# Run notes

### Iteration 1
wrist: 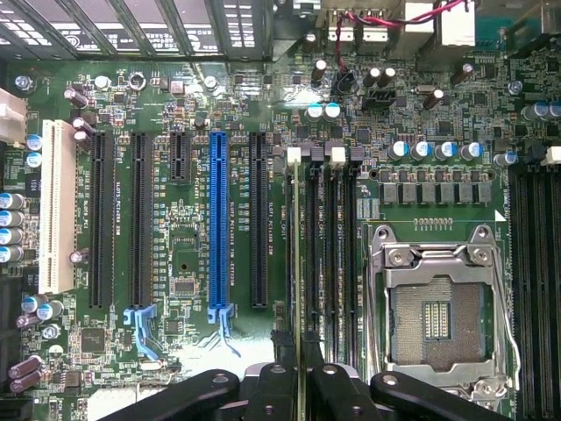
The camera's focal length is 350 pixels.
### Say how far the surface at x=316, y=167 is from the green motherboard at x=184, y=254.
Approximately 0.083 m.

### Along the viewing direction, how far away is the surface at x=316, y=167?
Approximately 0.173 m.


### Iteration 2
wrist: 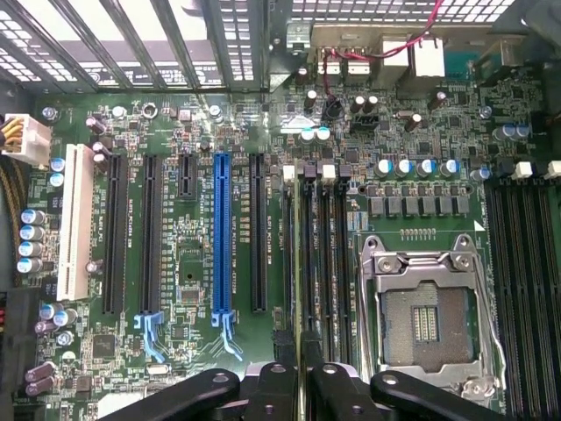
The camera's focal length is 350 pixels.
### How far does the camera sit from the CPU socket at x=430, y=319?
Approximately 0.198 m.

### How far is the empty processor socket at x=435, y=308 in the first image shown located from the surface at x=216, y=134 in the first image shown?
Approximately 0.149 m.

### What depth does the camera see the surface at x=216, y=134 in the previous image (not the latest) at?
Approximately 0.178 m.

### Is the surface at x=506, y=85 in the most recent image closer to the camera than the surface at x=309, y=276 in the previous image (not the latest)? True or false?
False.

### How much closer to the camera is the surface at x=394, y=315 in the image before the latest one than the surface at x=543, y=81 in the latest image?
0.040 m.

